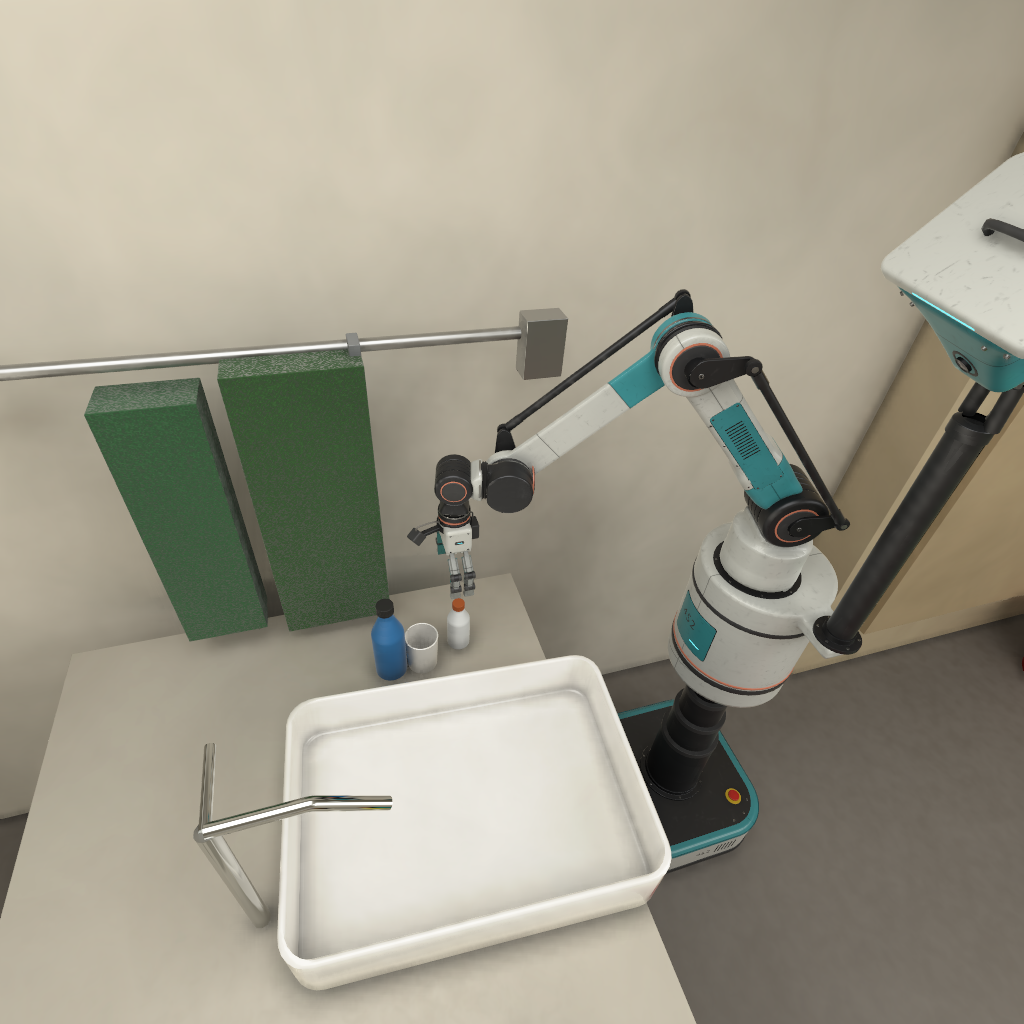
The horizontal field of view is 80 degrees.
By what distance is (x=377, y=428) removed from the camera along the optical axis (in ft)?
4.60

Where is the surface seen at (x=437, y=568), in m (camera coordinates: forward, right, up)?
(1.759, -0.215, -0.163)

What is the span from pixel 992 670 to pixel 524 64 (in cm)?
289.3

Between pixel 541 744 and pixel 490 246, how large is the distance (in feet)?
3.31

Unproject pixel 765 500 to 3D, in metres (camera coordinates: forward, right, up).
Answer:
(1.142, 0.474, 0.022)

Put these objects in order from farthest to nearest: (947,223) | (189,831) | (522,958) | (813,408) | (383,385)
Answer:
(813,408)
(383,385)
(189,831)
(522,958)
(947,223)

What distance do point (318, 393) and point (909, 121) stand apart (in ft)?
4.47

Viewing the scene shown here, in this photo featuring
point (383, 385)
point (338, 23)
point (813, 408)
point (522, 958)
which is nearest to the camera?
point (338, 23)

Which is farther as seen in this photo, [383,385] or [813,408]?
[813,408]

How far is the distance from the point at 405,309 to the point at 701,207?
2.166 feet

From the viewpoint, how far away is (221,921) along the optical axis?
3.291 feet

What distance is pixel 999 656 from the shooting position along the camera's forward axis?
8.611ft

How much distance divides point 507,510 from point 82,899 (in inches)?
37.94

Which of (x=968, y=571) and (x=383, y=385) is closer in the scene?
(x=383, y=385)

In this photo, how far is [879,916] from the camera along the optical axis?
1.84m

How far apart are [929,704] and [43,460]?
9.792 ft

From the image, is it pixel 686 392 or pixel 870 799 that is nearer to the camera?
pixel 686 392

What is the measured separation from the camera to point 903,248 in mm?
809

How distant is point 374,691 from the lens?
119.6cm

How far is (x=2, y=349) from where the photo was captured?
42.27 inches

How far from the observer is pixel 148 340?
44.68 inches

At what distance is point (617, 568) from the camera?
6.605 feet

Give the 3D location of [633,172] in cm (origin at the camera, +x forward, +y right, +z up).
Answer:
(120.0, 23.9, 66.7)
